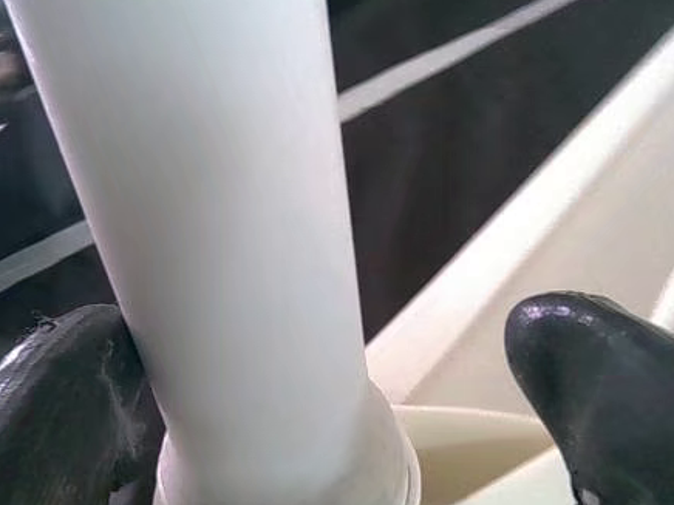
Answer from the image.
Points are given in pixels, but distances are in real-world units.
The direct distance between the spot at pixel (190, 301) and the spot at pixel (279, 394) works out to 0.019 m.
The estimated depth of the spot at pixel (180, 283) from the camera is 0.076 m.
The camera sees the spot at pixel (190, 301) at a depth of 0.078 m.
